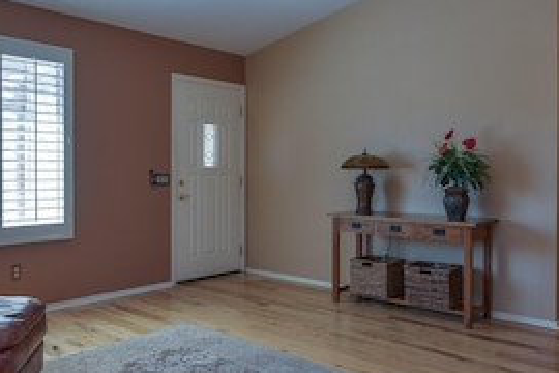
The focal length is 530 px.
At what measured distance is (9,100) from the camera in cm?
388

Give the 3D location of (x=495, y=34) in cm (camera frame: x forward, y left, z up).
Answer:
(413, -163, 117)

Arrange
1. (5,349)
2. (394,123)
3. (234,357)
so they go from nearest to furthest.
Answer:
1. (5,349)
2. (234,357)
3. (394,123)

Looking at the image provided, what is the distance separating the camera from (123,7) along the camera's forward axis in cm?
429

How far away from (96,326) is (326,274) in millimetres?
2267

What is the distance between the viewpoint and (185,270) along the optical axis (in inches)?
209

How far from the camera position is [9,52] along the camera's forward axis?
387cm

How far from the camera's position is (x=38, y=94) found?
13.3 feet

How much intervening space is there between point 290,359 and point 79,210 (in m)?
2.29

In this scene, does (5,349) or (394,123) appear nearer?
(5,349)

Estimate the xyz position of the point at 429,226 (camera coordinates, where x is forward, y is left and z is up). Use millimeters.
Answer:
(4066, -1108, -299)

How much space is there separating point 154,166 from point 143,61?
3.27 ft

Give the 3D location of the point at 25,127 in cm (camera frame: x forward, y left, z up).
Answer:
(397, 199, 46)

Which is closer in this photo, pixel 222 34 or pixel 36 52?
pixel 36 52

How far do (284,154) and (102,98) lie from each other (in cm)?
194

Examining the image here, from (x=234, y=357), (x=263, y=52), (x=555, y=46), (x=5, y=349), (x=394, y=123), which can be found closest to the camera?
(x=5, y=349)

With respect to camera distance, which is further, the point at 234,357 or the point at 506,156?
the point at 506,156

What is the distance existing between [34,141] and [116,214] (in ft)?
3.28

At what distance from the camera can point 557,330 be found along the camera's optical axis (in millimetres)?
3937

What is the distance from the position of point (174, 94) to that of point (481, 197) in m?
2.93

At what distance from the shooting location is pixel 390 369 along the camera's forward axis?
3.11 metres

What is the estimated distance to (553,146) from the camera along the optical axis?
3.91 metres

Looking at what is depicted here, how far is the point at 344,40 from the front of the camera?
16.5 ft
